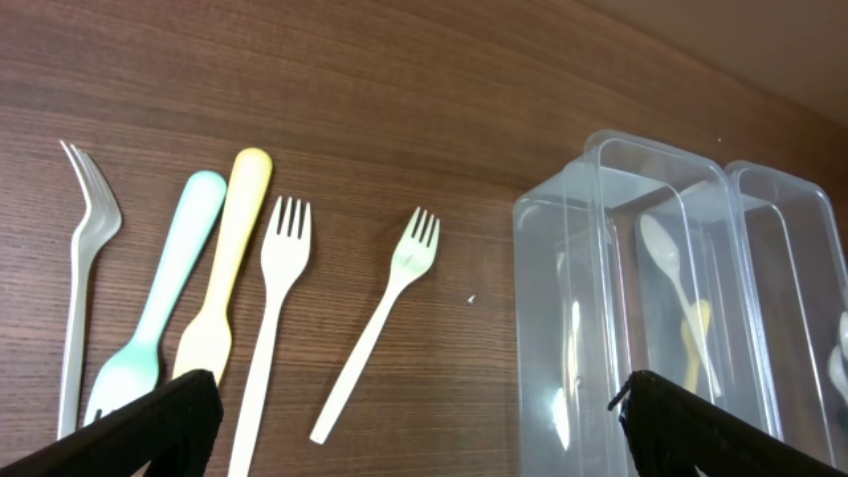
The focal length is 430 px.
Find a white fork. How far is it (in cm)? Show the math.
Location: (414, 257)
Opposite edges: (320, 443), (433, 216)
Apparent span = √((433 − 320)² + (443 − 216)²) = 254 px
Actual span ≈ 16.3 cm
Depth = focal length × actual span / apparent span = 430 × 16.3 / 254 = 27.6 cm
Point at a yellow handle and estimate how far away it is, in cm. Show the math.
Location: (252, 167)
Opposite edges: (212, 309), (258, 148)
Apparent span = √((258 − 212)² + (309 − 148)²) = 167 px
Actual span ≈ 10.1 cm
Depth = focal length × actual span / apparent span = 430 × 10.1 / 167 = 26.0 cm
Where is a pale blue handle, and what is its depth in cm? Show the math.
Location: (202, 200)
Opposite edges: (144, 342), (212, 173)
Apparent span = √((212 − 144)² + (342 − 173)²) = 182 px
Actual span ≈ 10.1 cm
Depth = focal length × actual span / apparent span = 430 × 10.1 / 182 = 23.9 cm
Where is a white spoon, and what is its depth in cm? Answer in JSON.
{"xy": [660, 244], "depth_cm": 38.0}
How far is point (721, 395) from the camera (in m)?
0.295
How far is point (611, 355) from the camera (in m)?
0.235
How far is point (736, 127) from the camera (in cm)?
51.7
